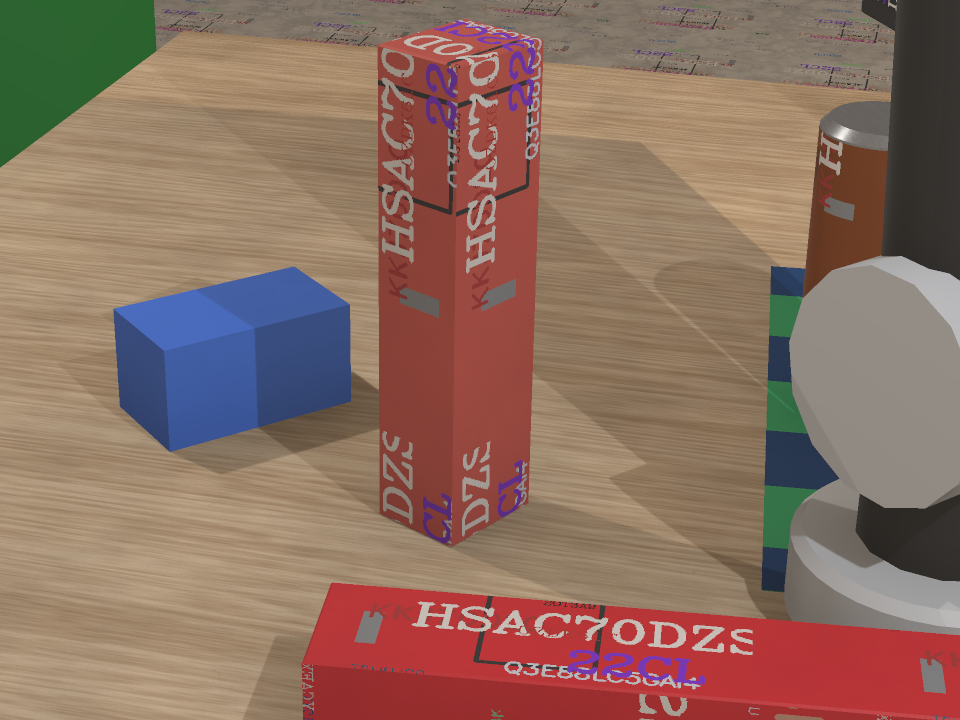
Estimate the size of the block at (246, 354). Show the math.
Actual size ~ 10.2 cm
Opposite edges: (118, 385), (349, 331)
Apparent size = sqrt((349 - 118)**2 + (385 - 331)**2) = 237 px
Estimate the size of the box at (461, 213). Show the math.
Actual size ~ 19.8 cm
Opposite edges: (461, 20), (461, 541)
Apparent size = 541 - 20 = 521 px
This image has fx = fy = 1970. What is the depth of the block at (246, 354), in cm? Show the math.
Depth = focal length * actual size / apparent size = 1970 * 10.2 / 237 = 84.8 cm
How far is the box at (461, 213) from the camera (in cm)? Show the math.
Depth = focal length * actual size / apparent size = 1970 * 19.8 / 521 = 74.9 cm
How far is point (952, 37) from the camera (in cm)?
60.6
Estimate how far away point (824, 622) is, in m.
0.686
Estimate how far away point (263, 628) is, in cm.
70.5
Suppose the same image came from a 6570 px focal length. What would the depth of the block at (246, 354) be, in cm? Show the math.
Depth = focal length * actual size / apparent size = 6570 * 10.2 / 237 = 282.8 cm
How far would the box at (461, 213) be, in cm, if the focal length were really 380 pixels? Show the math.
Depth = focal length * actual size / apparent size = 380 * 19.8 / 521 = 14.4 cm
